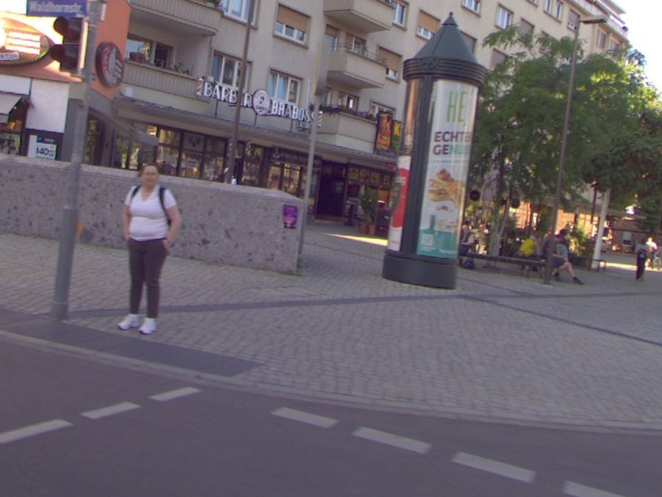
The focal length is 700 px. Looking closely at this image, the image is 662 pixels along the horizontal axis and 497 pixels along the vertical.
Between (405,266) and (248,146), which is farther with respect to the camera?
(248,146)

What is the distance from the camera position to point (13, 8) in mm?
19090

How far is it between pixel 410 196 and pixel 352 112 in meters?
21.8

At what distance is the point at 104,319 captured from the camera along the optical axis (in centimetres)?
823

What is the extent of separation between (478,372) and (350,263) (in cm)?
1023

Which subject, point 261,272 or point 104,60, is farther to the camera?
point 104,60

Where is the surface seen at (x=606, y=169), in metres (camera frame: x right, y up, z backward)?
(10.19, 2.87, -26.72)

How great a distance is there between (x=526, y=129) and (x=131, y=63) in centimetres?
1391

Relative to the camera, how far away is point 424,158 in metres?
14.0

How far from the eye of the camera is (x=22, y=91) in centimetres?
1924

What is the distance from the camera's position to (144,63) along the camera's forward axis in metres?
24.5

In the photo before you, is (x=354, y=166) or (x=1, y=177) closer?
(x=1, y=177)

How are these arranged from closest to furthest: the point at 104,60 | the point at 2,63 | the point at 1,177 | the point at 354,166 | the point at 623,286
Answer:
the point at 1,177 → the point at 2,63 → the point at 104,60 → the point at 623,286 → the point at 354,166

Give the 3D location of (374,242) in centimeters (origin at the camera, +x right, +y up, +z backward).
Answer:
(172, 24, -2872)

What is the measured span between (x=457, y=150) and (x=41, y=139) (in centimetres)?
1218

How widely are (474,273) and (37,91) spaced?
13.6 metres

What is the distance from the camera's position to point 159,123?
25971 mm

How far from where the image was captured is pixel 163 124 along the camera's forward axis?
26.1 m

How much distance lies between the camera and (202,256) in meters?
13.0

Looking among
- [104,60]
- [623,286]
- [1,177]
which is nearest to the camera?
[1,177]

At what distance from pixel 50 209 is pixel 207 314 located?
513cm

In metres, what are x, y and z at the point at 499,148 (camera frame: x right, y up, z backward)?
(4.99, 2.90, -21.11)

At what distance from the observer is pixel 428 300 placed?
13803mm
